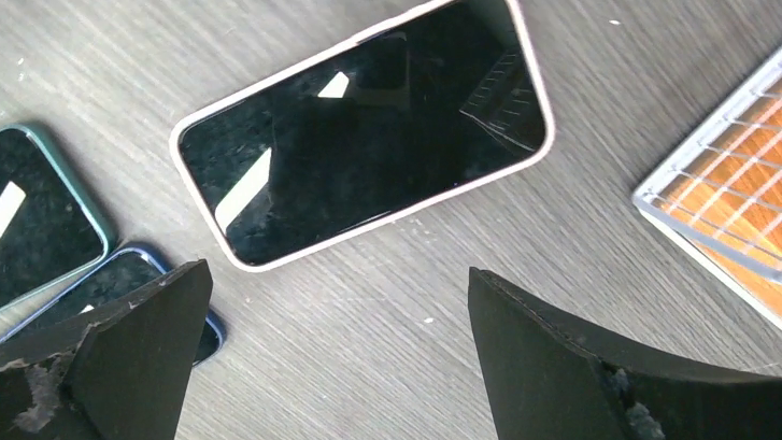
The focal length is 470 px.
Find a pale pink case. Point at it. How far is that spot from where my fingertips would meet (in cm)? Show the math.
Where the fingertips would meet: at (336, 275), depth ≈ 14.9 cm
Pale pink case: at (360, 124), depth ≈ 19.5 cm
Ahead = object depth - fingertip depth = 19.5 - 14.9 = 4.6 cm
Right of the fingertips ≈ 0.9 cm
Down from the fingertips ≈ -5.8 cm
Total distance = √(ahead² + right² + down²) = √(4.6² + 0.9² + (-5.8)²) = 7.5 cm
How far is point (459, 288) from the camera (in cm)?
22.9
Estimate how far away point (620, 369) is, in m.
0.069
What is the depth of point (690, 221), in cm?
17.5
